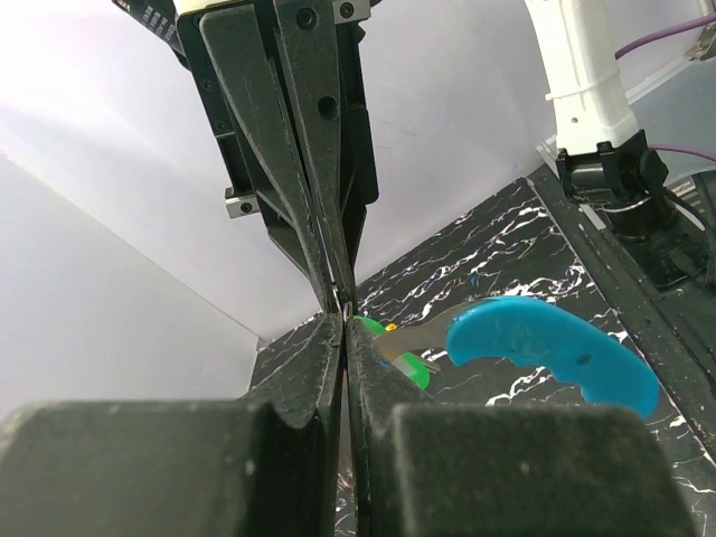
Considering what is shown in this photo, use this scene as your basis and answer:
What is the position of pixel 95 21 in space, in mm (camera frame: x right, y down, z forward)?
(-373, -368, 636)

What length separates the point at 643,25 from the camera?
649 millimetres

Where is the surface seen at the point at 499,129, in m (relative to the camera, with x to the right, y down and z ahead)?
(0.257, -0.245, 0.749)

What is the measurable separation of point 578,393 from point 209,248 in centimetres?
72.2

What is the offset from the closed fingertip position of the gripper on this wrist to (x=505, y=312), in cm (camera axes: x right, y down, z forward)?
(5.4, -0.5, -0.3)

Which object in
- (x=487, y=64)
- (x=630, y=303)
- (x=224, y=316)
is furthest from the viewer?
(x=224, y=316)

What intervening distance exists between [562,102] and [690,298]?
0.243 meters

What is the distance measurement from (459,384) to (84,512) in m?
0.594

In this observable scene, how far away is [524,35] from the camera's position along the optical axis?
65.7cm

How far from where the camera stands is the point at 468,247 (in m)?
0.748

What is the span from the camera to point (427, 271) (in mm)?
786

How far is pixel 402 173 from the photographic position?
0.803 m

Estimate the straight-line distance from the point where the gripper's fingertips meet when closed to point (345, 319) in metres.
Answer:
0.004

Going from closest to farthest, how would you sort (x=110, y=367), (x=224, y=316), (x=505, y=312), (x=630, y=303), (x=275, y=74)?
(x=505, y=312) < (x=275, y=74) < (x=630, y=303) < (x=110, y=367) < (x=224, y=316)

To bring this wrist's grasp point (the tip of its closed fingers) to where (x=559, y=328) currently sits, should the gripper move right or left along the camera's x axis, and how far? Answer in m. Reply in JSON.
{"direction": "right", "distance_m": 0.075}

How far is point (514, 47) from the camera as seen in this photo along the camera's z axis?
66.7 centimetres

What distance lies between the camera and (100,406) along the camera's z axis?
3.4cm

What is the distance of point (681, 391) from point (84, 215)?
974 mm

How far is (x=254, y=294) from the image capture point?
1.000 meters

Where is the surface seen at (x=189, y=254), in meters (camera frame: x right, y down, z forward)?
(-0.338, -0.037, 0.925)

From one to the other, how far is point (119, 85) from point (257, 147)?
26.35 inches

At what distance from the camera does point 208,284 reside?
3.222 feet

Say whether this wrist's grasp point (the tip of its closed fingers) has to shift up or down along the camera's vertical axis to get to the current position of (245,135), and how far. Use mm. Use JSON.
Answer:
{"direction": "up", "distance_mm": 72}

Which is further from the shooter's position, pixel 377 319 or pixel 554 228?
pixel 377 319

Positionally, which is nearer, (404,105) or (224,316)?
(404,105)

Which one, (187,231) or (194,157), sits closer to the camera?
(194,157)

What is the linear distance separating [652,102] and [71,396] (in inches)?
39.80
